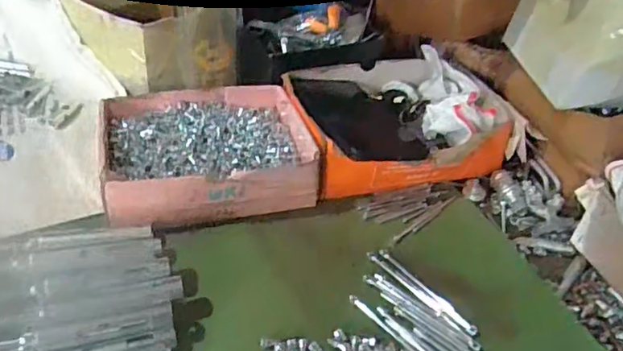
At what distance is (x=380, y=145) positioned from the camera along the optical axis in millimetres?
619

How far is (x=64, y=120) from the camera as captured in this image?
1.873ft

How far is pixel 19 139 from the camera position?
0.55 metres

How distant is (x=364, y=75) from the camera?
23.71 inches

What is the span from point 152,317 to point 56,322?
0.06 metres

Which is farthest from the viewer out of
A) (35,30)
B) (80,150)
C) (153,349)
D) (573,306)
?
(35,30)

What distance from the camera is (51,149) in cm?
53.7

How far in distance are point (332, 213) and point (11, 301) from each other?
25.4 cm

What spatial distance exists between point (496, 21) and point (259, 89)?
25.2 centimetres

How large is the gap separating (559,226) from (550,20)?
176 millimetres

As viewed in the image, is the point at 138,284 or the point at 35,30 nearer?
the point at 138,284

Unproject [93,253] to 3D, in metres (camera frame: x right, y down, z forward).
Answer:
(-0.151, 0.055, 0.393)

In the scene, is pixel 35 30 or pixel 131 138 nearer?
pixel 131 138

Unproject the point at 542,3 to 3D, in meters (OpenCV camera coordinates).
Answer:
(0.199, -0.148, 0.488)

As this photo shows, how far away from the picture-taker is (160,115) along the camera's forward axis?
533mm

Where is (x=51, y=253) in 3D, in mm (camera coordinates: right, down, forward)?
(-179, 54, 389)

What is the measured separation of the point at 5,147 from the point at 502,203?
46.9 centimetres

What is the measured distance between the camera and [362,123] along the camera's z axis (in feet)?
1.99

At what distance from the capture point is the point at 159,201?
44.2 centimetres

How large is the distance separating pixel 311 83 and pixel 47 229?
0.28m

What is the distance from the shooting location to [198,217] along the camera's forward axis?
0.46 meters

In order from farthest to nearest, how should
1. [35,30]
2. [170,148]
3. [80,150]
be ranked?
[35,30]
[80,150]
[170,148]

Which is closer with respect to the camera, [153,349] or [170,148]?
[153,349]
